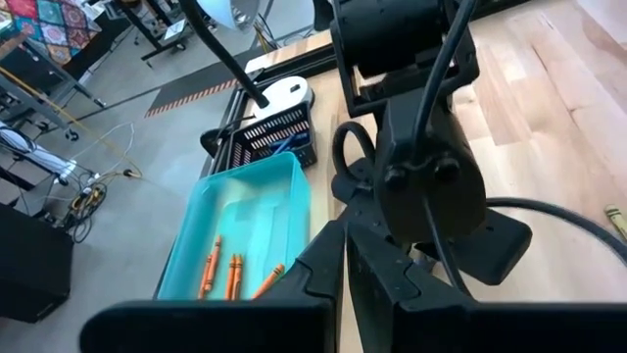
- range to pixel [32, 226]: 7 ft
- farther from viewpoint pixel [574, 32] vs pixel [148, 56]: pixel [148, 56]
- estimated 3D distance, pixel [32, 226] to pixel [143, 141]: 3 ft
